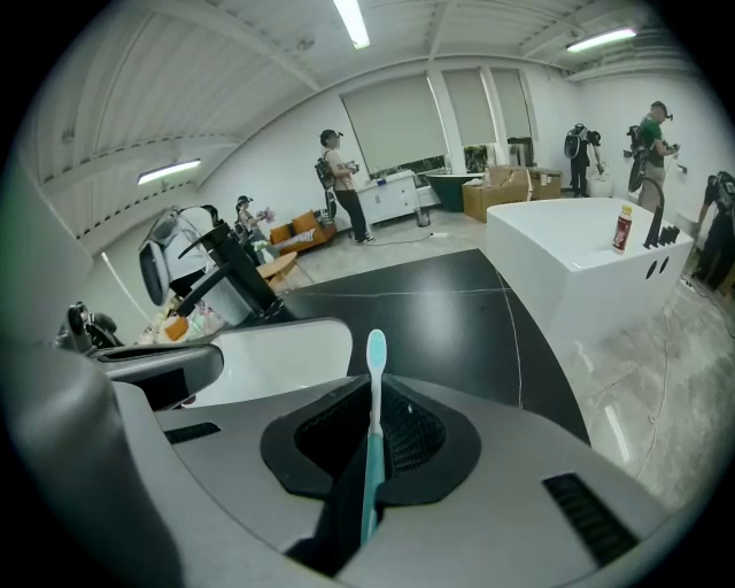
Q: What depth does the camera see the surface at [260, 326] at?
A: Maybe 28.0 centimeters.
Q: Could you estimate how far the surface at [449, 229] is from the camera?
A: 210.5 centimeters.
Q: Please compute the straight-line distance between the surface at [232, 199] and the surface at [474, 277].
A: Estimated: 493.7 centimeters.
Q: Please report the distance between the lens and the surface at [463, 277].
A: About 20.9 centimeters from the camera.
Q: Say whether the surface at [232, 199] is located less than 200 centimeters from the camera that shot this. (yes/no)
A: no
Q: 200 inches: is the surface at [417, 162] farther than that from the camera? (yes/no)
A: no
